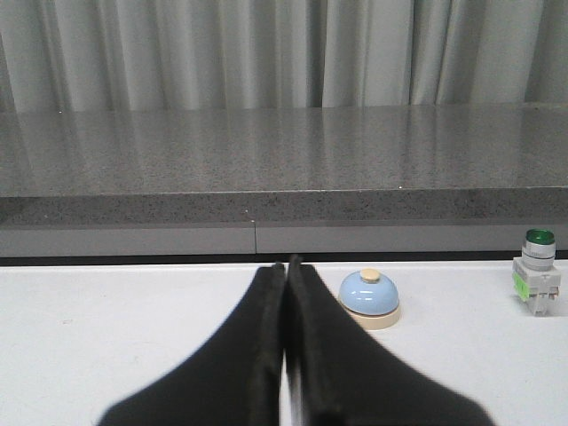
How far does the camera sit from the spot at pixel 31,104? A rough figure will do. Tell me briefly.

Roughly 1093 millimetres from the viewpoint.

The spot at pixel 423,208 — depth? A rough figure will do. Tell me briefly.

Looks like 510 millimetres.

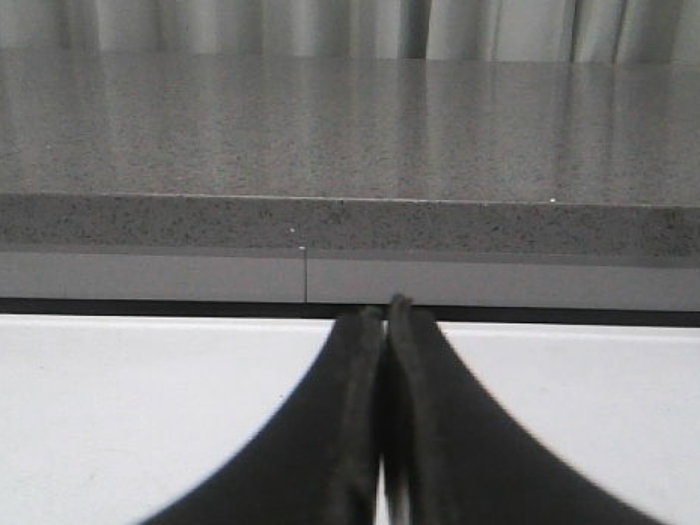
How far does the camera sit from the spot at pixel 536,495? A rough figure will do. Tell me briefly.

Roughly 68 millimetres from the viewpoint.

The spot at pixel 503,492 — depth? A rough figure will do. Tell me briefly.

Looks like 69 millimetres.

